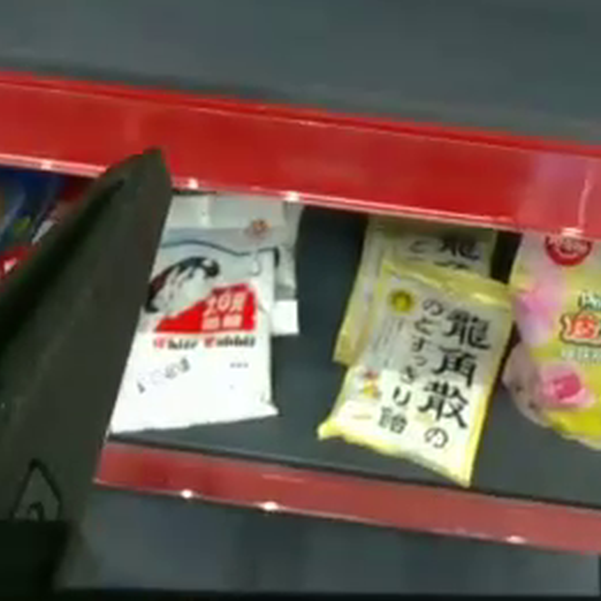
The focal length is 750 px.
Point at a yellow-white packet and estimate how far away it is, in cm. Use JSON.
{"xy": [413, 399], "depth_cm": 66.7}
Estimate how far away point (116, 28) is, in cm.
32.9
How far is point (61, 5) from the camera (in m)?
0.339
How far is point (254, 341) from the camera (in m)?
0.682
